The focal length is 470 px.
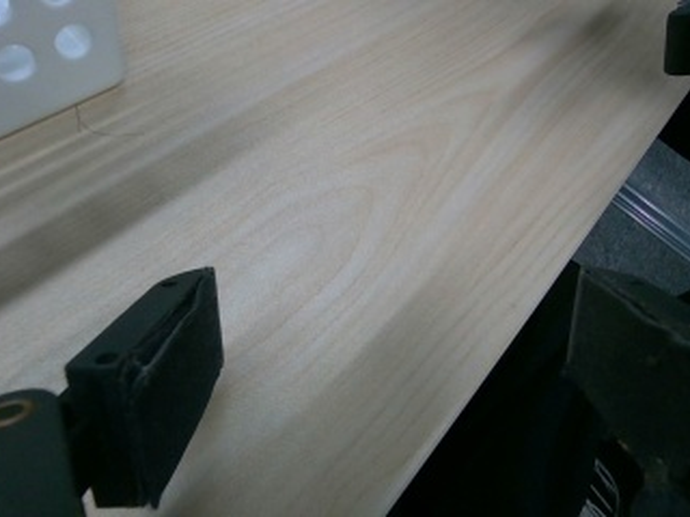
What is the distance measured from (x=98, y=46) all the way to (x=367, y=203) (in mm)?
86

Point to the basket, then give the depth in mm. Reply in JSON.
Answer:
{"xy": [1, 74], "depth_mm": 115}

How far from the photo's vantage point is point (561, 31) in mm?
214

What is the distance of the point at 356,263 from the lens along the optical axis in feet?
0.443

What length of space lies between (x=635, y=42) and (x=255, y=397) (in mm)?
240

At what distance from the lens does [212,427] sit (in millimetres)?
107

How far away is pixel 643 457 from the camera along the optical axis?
0.230 ft

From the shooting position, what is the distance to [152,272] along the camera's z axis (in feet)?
0.398

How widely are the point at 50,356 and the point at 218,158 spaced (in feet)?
0.227

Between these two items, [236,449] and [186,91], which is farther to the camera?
[186,91]

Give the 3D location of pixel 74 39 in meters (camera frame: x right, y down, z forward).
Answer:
(-0.070, -0.056, 0.122)

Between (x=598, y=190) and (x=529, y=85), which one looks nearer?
(x=598, y=190)

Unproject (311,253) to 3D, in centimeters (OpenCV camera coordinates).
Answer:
(-0.9, -0.2, 13.4)

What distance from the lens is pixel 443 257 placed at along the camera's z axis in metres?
0.142

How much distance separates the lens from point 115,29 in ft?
0.424

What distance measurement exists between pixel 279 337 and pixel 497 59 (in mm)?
151

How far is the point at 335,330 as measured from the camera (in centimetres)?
12.4

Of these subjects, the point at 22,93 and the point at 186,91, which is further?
the point at 186,91
